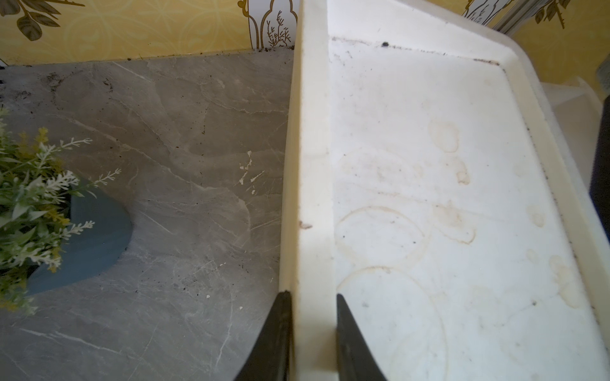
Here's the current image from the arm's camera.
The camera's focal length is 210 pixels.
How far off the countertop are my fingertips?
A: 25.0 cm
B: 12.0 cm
A: 25.0 cm
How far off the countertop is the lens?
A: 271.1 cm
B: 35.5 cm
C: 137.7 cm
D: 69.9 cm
B: 35.5 cm
